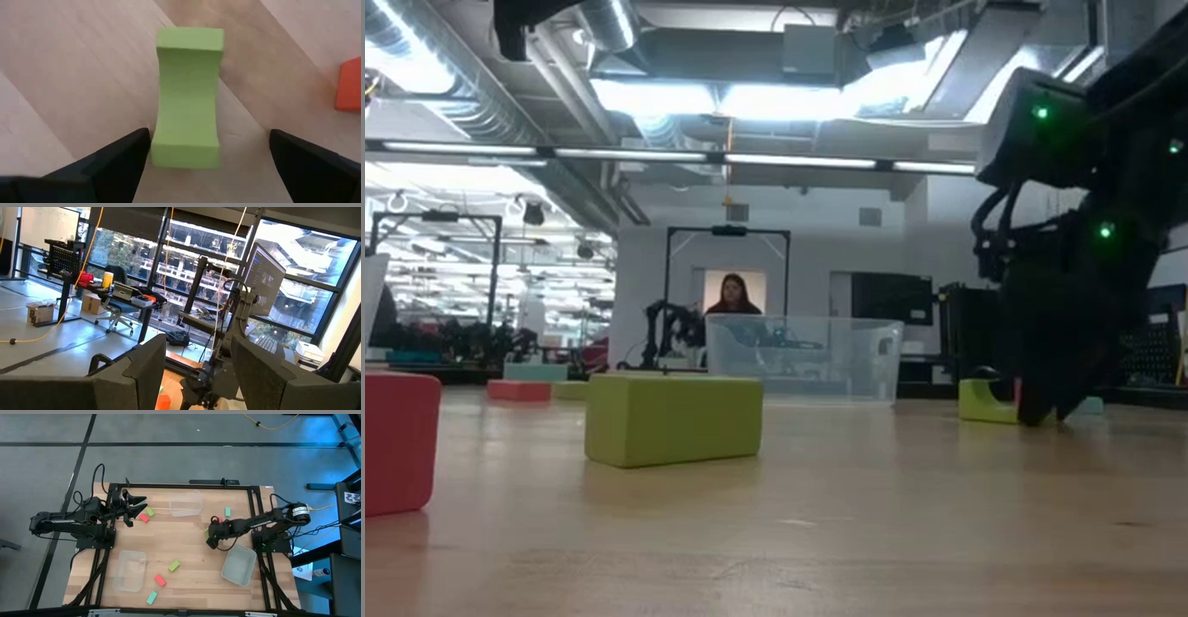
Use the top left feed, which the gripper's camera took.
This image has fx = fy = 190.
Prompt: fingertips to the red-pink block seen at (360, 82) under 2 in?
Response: Nope

